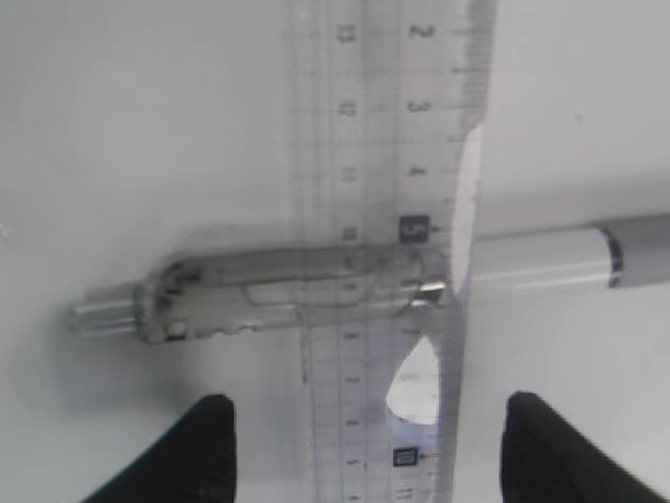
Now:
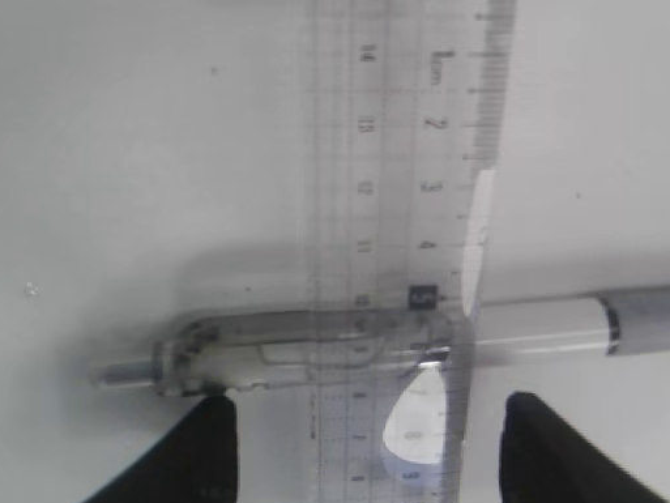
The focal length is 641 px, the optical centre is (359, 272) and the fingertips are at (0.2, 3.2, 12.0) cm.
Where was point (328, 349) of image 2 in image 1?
[316, 288]
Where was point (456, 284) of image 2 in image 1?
[449, 214]
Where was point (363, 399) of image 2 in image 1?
[355, 340]
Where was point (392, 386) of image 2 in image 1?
[385, 325]
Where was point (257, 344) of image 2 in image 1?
[242, 284]
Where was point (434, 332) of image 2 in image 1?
[427, 268]
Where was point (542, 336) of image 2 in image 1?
[541, 269]
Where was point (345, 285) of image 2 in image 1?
[331, 218]
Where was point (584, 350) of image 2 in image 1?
[585, 283]
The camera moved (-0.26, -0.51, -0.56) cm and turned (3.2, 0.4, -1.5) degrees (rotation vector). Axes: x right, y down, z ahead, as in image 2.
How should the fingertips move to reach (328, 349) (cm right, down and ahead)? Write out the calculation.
In image 1: (316, 288)
Lens distortion: small
Without the rotation = (316, 288) rotated by (-3.2, -0.4, 1.5) degrees = (310, 323)
Shift in y = 323 - 349 = -26 px
Pixels from centre = 323 - 272 = 51 px
Depth = (focal length · move down - pixels from centre · move ahead) / shift = (641 · (-0.51) - 51 · (-0.56)) / (-26) = (-326.91 - (-28.56)) / (-26) = -298.35 / (-26) = 11.5 cm
Right of the camera = (x - centre x) · depth / focal length = (328 - 359) · 11.5 / 641 = -0.6 cm
Down from the camera = (y - centre y) · depth / focal length = (349 - 272) · 11.5 / 641 = 1.4 cm
From the fingertips = (right, down, depth) - fingertips = (-0.6, 1.4, 11.5) - (0.2, 3.2, 12.0) = (-0.8, -1.8, -0.5) cm
Would the fingertips close on that exact spot? no
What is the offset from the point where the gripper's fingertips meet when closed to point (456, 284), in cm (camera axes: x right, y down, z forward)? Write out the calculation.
In image 1: (449, 214)
Lens distortion: small
Without the rotation = (449, 214) rotated by (-3.2, -0.4, 1.5) degrees = (445, 252)
Shift in y = 252 - 284 = -32 px
Pixels from centre = 252 - 272 = -20 px
Depth = (focal length · move down - pixels from centre · move ahead) / shift = (641 · (-0.51) - (-20) · (-0.56)) / (-32) = (-326.91 - 11.2) / (-32) = -338.11 / (-32) = 10.6 cm
Right of the camera = (x - centre x) · depth / focal length = (456 - 359) · 10.6 / 641 = 1.6 cm
Down from the camera = (y - centre y) · depth / focal length = (284 - 272) · 10.6 / 641 = 0.2 cm
From the fingertips = (right, down, depth) - fingertips = (1.6, 0.2, 10.6) - (0.2, 3.2, 12.0) = (1.4, -3.0, -1.4) cm
Would the fingertips close on that exact spot? no
